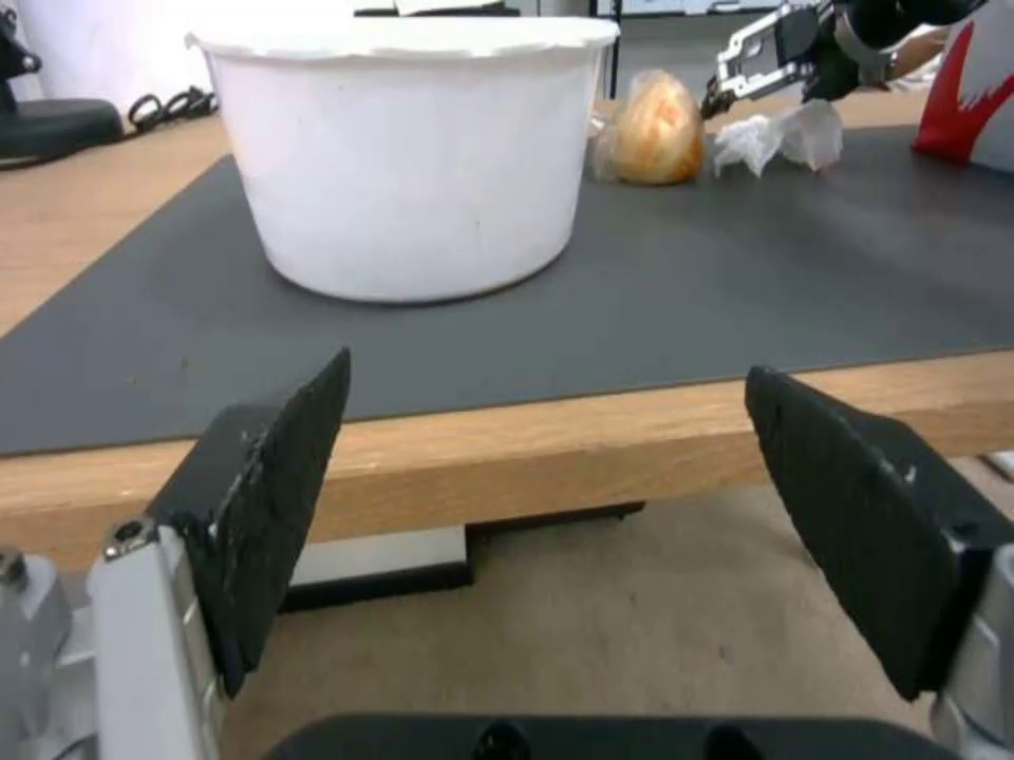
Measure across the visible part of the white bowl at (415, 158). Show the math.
Actual span ≈ 17.1 cm
Opposite edges: (237, 161), (582, 157)
Apparent span = √((582 − 237)² + (161 − 157)²) = 345 px
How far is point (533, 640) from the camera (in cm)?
103.6
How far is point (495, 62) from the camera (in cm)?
20.2
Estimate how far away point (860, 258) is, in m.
0.30
